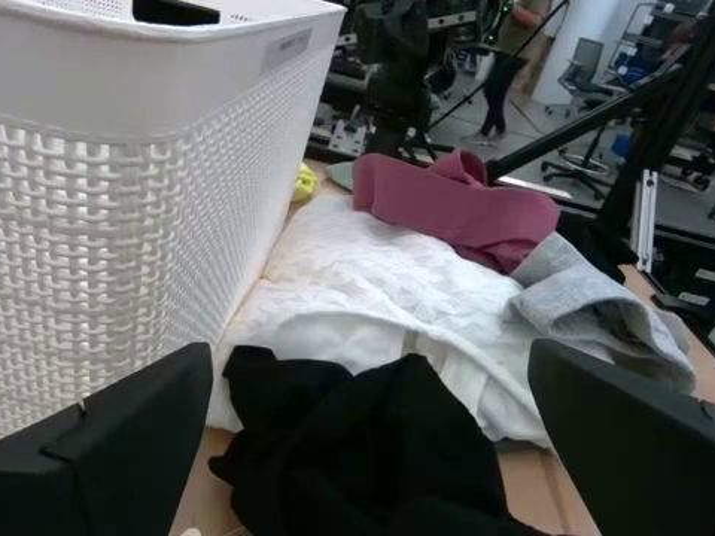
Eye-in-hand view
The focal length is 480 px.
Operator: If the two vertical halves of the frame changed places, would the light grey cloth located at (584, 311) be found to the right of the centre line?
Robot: no
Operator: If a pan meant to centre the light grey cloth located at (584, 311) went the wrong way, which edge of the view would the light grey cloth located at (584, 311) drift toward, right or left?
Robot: right
